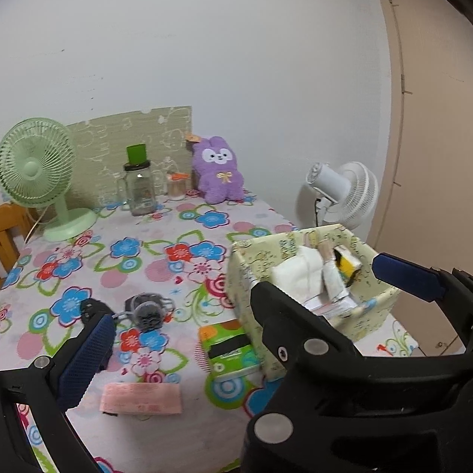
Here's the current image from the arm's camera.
Tell me which is wider in reality: the pink sachet or the purple plush rabbit. Answer: The purple plush rabbit
in this photo, which way does the purple plush rabbit have to slide to end up at the pink sachet: right or left? Answer: Left
Against the pink sachet as a reference, what is the depth of the purple plush rabbit relative to the camera? Answer farther or closer. Answer: Farther
Tell me whether the pink sachet needs to go down or up in the image to reach the purple plush rabbit. Answer: Up
